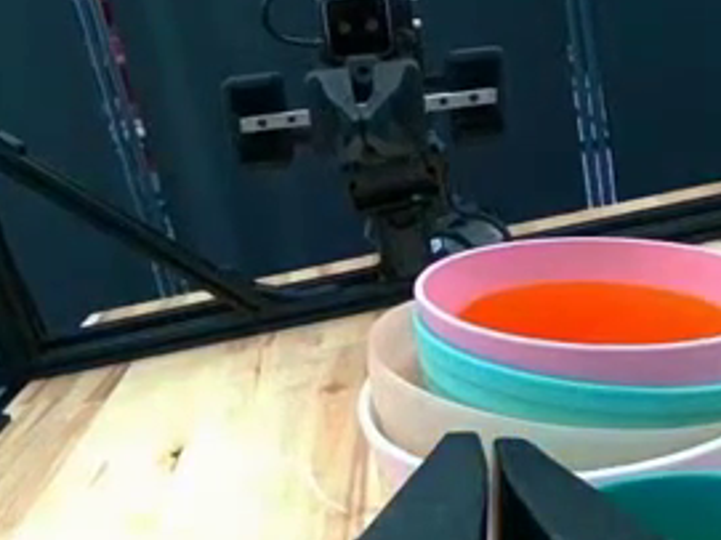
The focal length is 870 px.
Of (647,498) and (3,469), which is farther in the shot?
(3,469)

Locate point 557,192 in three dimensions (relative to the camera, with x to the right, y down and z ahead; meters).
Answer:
(0.352, -0.136, 1.542)

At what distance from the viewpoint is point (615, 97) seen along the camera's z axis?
58.87 inches

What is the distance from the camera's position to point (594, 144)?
4.972 ft

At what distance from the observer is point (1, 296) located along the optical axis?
2.516 ft

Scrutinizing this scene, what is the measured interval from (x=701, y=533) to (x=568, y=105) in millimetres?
1393

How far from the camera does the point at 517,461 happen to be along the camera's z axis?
9.4 cm

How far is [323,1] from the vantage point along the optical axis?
590 mm

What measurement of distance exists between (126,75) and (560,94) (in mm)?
736

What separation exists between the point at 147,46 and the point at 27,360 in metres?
0.846

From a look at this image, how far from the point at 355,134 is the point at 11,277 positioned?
404 mm

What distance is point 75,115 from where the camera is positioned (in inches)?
60.81

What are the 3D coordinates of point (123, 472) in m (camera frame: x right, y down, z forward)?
(-0.153, 0.132, 0.564)

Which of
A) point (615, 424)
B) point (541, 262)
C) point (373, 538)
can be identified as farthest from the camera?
point (541, 262)

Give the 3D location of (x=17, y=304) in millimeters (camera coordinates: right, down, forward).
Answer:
(-301, 32, 780)

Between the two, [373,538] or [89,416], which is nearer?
[373,538]

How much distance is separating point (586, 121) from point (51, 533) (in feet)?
4.015

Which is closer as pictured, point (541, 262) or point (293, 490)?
point (541, 262)

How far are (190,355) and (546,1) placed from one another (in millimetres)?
975

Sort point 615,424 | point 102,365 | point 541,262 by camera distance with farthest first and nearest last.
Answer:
1. point 102,365
2. point 541,262
3. point 615,424

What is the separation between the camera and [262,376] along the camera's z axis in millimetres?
677

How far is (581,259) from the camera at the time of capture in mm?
369

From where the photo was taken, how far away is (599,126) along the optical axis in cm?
150.8
